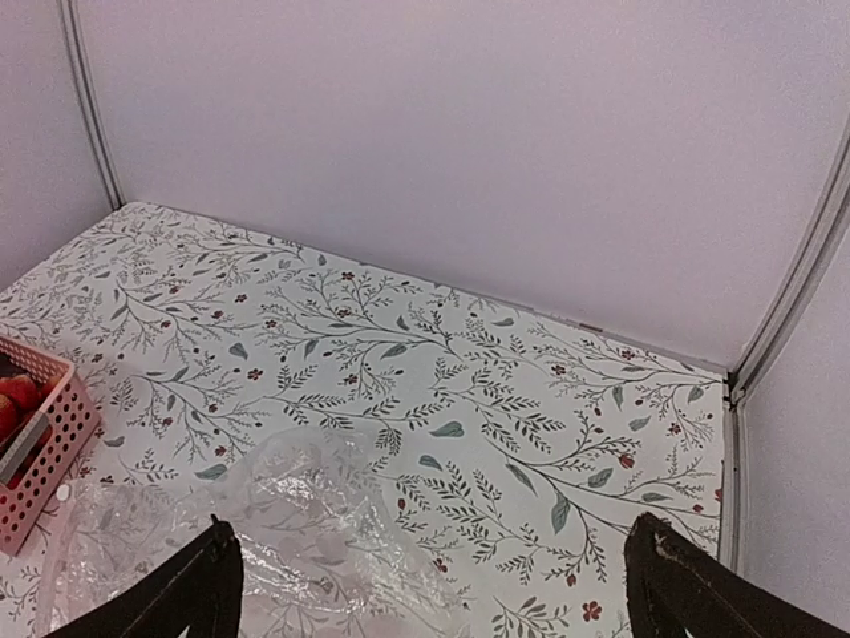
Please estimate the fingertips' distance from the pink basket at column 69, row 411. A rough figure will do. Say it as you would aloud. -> forty-four centimetres
